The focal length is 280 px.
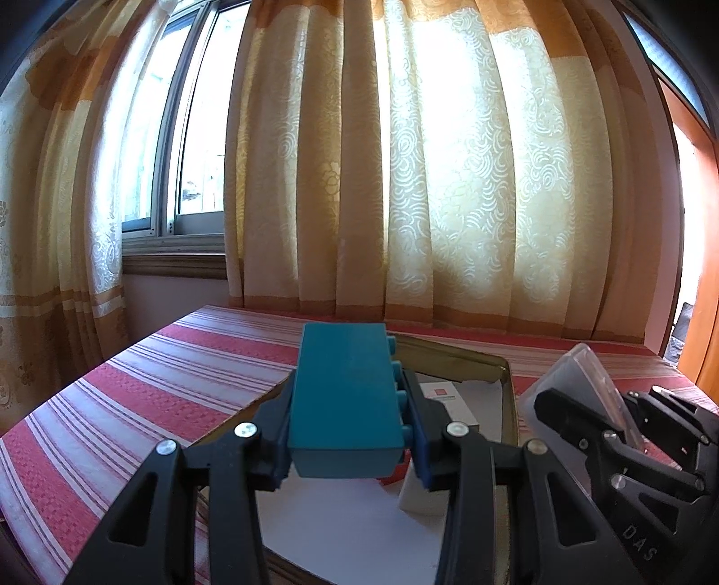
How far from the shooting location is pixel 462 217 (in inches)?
17.91

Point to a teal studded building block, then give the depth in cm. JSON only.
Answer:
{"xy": [344, 392], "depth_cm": 9.5}

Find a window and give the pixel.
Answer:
(198, 149)

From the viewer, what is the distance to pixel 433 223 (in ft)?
1.621

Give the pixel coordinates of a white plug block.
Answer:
[423,495]

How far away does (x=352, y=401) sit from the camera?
0.302ft

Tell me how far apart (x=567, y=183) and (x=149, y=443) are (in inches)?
28.43

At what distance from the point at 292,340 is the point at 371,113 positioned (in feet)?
1.337

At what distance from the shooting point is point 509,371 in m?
0.258

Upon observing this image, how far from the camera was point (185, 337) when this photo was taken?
1.301ft

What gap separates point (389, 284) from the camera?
493mm

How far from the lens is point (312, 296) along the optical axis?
523 millimetres

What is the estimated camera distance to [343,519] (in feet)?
0.473

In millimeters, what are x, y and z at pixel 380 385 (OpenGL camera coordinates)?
(10, -28, -98)

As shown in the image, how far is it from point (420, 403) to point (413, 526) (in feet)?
0.402

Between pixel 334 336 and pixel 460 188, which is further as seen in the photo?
pixel 460 188

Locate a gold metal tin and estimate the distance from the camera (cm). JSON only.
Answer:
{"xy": [454, 360], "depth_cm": 31.5}

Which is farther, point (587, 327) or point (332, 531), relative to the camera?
point (587, 327)

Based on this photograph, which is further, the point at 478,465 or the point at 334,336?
the point at 334,336

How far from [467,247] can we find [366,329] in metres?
0.417

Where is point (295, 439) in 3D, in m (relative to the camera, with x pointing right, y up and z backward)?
(-0.018, -0.042, -0.079)
